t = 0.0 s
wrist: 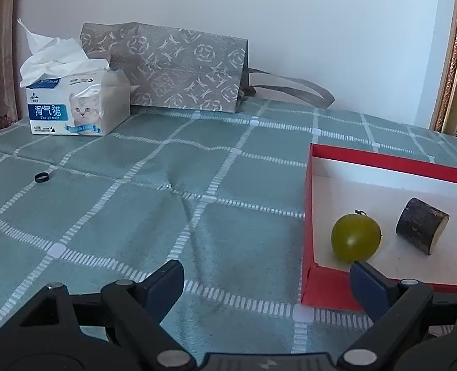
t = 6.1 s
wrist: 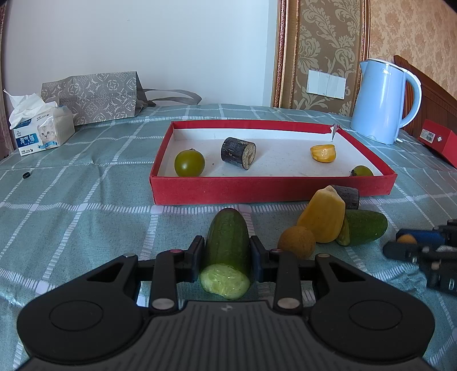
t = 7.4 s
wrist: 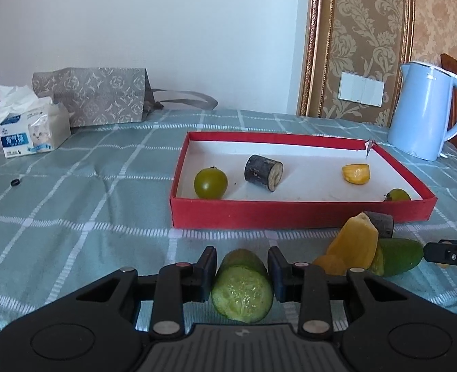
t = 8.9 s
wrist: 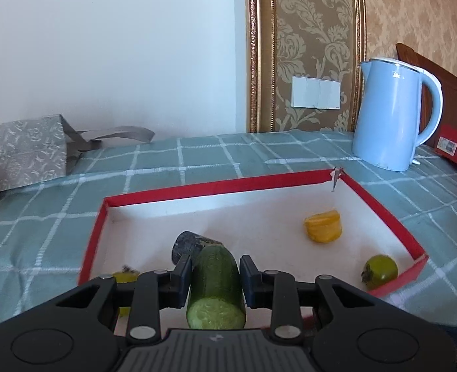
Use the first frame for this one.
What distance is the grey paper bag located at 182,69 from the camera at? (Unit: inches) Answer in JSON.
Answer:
{"answer_in": 18.4}
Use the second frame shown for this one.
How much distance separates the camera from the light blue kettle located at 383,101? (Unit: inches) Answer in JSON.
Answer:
{"answer_in": 16.7}
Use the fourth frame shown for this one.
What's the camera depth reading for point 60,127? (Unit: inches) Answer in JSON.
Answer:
{"answer_in": 13.9}
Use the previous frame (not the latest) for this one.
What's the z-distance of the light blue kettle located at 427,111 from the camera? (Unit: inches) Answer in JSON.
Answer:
{"answer_in": 17.6}
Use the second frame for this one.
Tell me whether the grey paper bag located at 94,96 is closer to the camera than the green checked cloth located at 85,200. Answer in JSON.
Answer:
{"answer": false}
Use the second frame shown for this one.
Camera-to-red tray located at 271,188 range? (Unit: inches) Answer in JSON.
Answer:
{"answer_in": 8.2}
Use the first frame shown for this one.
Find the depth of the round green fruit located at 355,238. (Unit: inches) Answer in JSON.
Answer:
{"answer_in": 7.7}
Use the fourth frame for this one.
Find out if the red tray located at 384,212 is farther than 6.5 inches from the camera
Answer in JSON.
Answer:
{"answer": true}
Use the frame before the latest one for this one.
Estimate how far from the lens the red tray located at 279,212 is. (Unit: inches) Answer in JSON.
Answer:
{"answer_in": 8.8}
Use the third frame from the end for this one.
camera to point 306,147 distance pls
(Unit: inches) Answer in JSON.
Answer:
{"answer_in": 13.8}
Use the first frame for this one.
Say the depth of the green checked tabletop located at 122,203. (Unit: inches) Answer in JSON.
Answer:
{"answer_in": 10.4}
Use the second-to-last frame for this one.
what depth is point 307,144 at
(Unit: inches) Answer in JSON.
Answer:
{"answer_in": 15.6}
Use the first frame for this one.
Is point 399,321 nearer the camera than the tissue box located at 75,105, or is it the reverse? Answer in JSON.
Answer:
{"answer": "point 399,321"}
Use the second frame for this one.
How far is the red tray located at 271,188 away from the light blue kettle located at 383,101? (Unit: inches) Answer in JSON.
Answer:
{"answer_in": 19.7}
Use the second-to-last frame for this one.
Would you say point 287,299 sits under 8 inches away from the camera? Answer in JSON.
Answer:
{"answer": true}
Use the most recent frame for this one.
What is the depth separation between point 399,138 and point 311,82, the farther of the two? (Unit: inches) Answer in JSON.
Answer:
{"answer_in": 8.8}
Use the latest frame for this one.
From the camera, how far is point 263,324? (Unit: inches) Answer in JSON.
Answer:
{"answer_in": 6.3}
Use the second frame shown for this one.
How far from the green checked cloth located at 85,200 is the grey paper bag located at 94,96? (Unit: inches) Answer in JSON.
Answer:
{"answer_in": 14.1}
